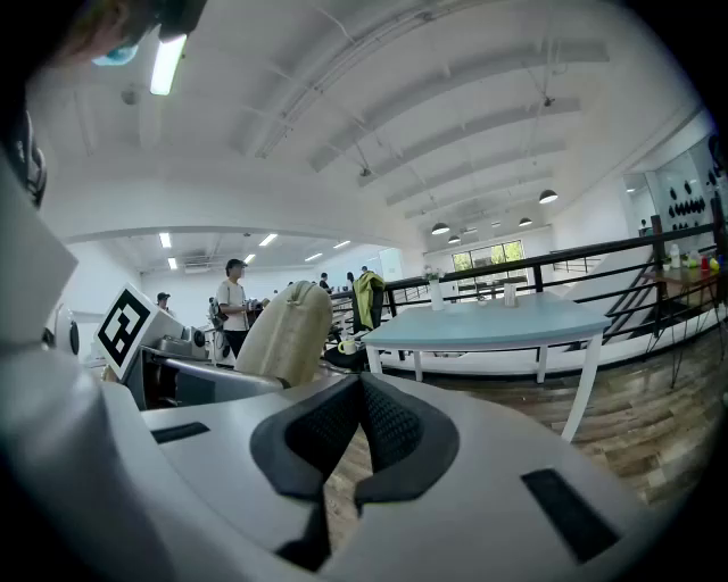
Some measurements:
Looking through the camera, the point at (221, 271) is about 4.8 metres away.
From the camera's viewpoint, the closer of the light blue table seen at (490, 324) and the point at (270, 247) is the light blue table seen at (490, 324).
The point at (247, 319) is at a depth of 2.1 metres.
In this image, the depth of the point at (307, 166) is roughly 2.9 metres.
